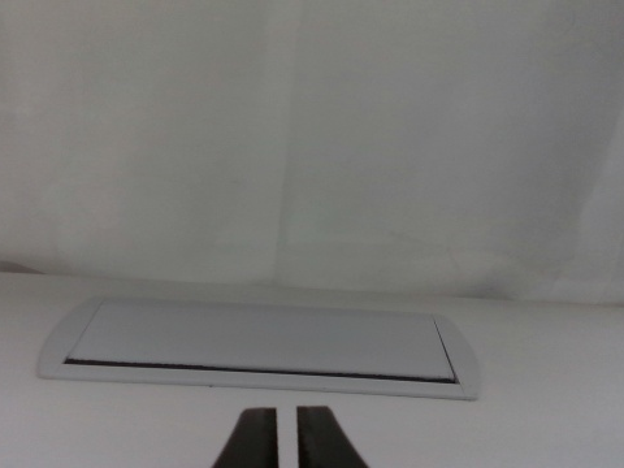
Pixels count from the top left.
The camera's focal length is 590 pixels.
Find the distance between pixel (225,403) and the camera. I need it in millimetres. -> 400 millimetres
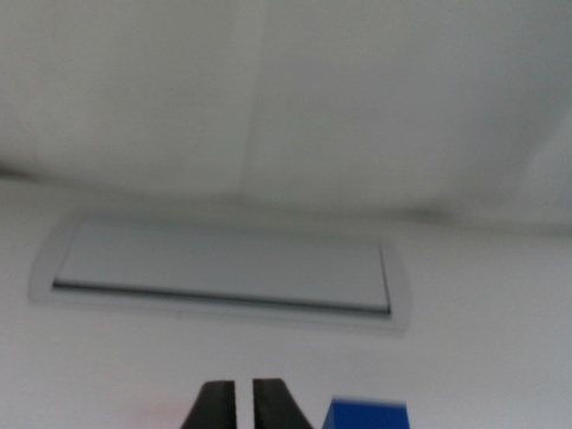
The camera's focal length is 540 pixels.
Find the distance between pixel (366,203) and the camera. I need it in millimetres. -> 588 millimetres
